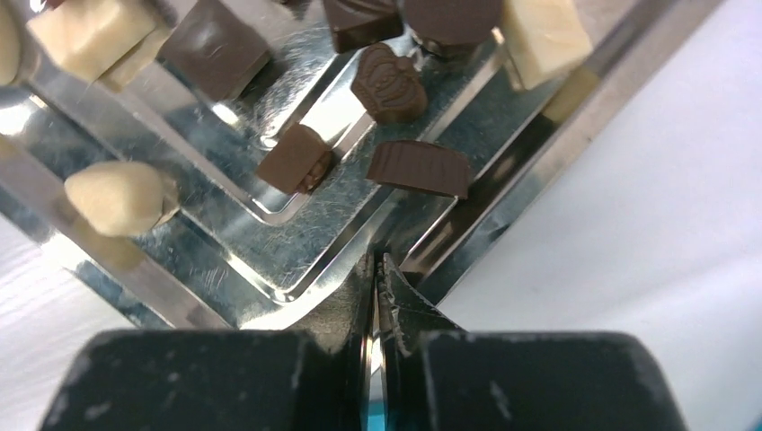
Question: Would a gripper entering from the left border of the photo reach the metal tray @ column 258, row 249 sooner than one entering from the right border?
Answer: yes

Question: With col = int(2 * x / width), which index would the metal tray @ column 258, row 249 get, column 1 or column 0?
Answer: column 0

